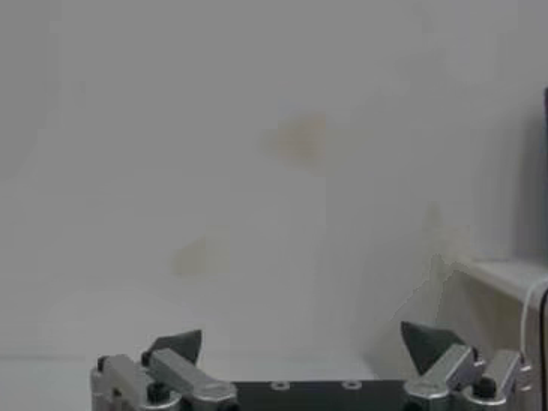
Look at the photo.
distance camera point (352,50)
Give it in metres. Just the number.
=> 0.703
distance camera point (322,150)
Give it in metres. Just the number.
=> 0.712
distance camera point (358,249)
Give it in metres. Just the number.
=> 0.727
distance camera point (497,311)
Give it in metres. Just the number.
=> 0.746
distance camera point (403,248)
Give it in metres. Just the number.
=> 0.731
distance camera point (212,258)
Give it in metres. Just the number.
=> 0.715
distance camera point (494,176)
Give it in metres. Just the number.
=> 0.731
